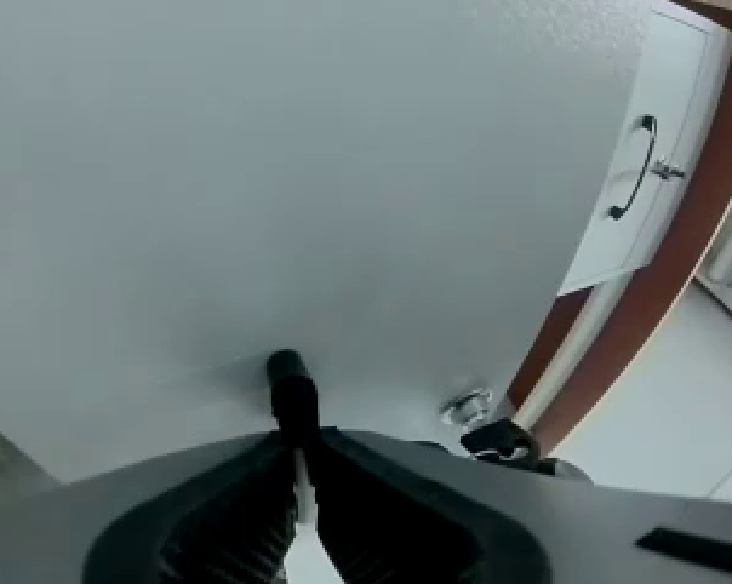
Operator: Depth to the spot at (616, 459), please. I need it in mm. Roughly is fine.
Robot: 1125 millimeters
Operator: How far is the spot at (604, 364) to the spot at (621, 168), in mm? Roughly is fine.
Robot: 405 millimeters
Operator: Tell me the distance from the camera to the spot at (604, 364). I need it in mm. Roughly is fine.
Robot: 603 millimeters
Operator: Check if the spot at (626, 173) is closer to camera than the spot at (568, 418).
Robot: yes
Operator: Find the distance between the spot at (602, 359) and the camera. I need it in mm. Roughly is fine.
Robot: 606 millimeters
